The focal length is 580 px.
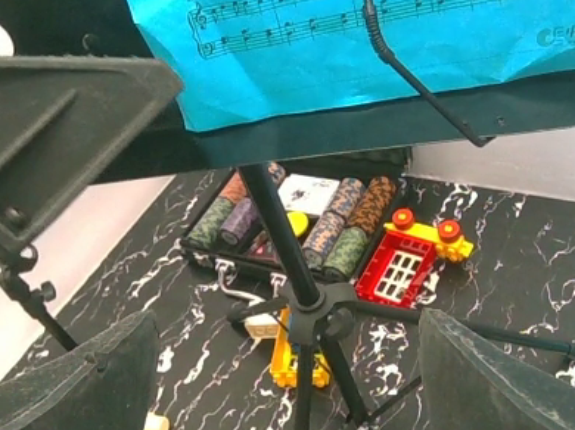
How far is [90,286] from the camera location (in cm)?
92.1

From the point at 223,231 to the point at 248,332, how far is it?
0.175 metres

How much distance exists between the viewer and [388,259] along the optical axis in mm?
762

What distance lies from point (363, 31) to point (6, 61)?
0.458 ft

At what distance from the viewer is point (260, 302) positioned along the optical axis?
2.448 feet

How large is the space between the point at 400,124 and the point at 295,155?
0.048m

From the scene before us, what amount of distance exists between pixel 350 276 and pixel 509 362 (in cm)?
63.8

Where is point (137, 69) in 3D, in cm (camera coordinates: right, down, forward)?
(-5.1, -4.9, 20.1)

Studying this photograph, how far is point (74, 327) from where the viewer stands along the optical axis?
867 millimetres

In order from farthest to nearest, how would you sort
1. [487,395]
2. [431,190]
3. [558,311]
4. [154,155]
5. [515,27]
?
[431,190]
[558,311]
[154,155]
[515,27]
[487,395]

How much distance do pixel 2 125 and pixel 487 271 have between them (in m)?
0.642

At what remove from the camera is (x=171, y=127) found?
292 mm

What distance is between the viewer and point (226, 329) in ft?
2.558

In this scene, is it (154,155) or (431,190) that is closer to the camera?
(154,155)

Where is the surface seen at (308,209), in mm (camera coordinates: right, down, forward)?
(32, -7, 858)

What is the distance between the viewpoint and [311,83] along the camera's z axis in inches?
10.43

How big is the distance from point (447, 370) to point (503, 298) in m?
0.615

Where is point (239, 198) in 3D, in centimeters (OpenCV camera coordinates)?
(-7.4, -2.5, 90.4)

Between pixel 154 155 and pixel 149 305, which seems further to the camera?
pixel 149 305

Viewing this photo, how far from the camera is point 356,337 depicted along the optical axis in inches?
27.87

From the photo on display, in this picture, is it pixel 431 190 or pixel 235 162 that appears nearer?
pixel 235 162

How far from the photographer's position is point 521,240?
74.0 centimetres

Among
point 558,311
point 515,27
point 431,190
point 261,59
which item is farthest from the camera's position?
point 431,190
